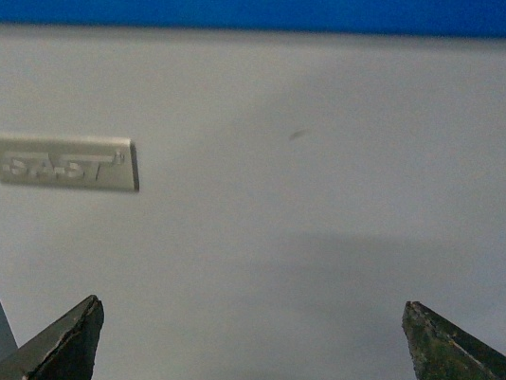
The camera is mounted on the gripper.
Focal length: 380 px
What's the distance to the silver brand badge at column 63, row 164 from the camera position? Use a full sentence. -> In this image, the depth of the silver brand badge at column 63, row 164 is roughly 21.2 cm.
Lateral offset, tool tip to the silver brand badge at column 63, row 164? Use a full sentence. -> The off-center distance of the silver brand badge at column 63, row 164 from the gripper centerline is 9.6 cm to the left.
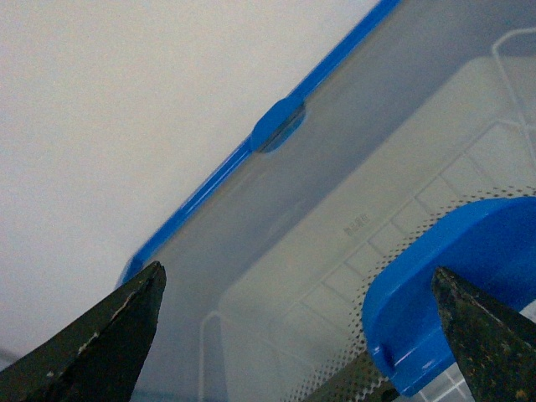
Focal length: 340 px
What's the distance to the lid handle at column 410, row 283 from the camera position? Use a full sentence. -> In this image, the depth of the lid handle at column 410, row 283 is roughly 9.8 cm.
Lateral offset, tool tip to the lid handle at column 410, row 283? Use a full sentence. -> The off-center distance of the lid handle at column 410, row 283 from the gripper centerline is 3.3 cm to the right.
